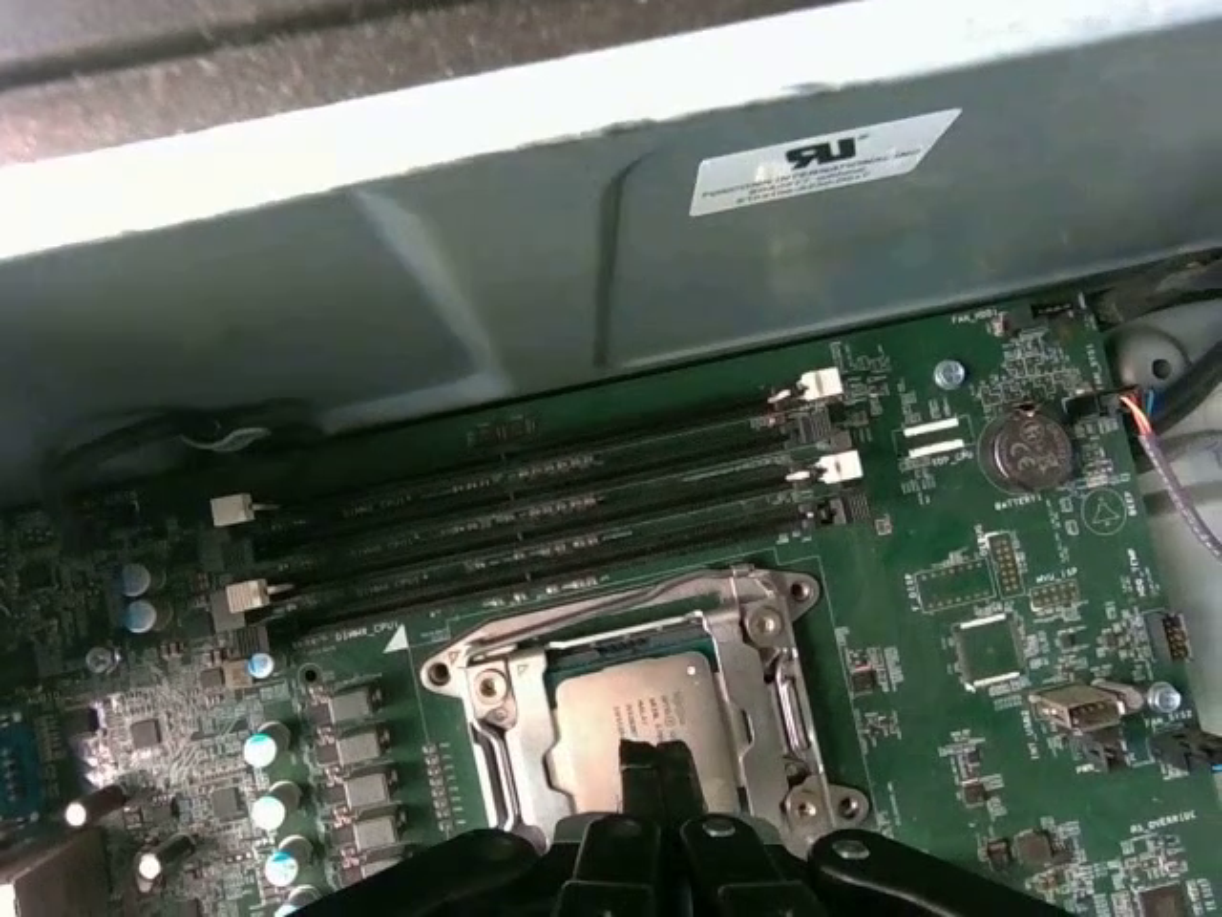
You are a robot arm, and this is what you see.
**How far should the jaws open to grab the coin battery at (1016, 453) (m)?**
0.023 meters.

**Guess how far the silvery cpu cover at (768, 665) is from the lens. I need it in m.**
0.190 meters.

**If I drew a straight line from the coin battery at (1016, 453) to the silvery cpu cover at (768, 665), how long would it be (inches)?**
3.3 inches.

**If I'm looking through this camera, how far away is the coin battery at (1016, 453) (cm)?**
19.3 centimeters.

